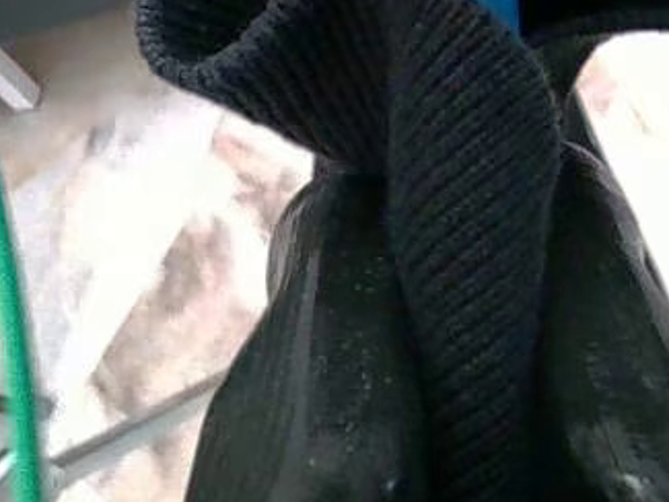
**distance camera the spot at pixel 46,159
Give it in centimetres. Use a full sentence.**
The spot at pixel 46,159 appears at a camera distance of 121.0 centimetres.

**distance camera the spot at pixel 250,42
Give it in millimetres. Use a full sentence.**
The spot at pixel 250,42 appears at a camera distance of 65 millimetres.

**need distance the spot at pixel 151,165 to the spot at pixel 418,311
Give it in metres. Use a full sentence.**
The distance of the spot at pixel 151,165 from the spot at pixel 418,311 is about 1.106 metres.

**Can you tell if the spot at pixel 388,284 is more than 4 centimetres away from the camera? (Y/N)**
Y

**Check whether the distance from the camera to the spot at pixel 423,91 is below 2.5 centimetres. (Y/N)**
N

